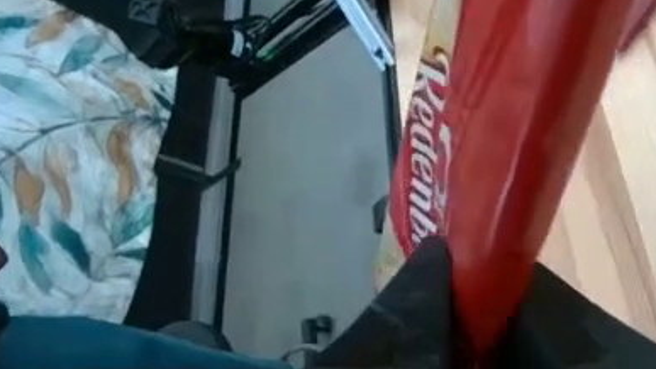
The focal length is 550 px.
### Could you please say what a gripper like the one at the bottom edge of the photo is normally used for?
Grasping and holding objects

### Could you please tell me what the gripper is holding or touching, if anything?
The gripper appears to be holding a shiny red packet with partly visible pale lettering.

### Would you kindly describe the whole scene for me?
A shiny red packet with pale lettering is close to the camera, between the dark jaws of a gripper, with a light wooden surface on the right. On the left there is pale fabric with a leaf pattern in teal and brown. Between them is a plain grey area with black and metallic framework around it.

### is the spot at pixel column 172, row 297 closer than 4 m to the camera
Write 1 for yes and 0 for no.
1

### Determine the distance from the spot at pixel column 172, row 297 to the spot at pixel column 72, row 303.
approx. 0.37 m

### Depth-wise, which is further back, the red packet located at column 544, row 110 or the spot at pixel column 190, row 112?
the spot at pixel column 190, row 112

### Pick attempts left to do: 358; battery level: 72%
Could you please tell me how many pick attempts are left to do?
358 pick attempts

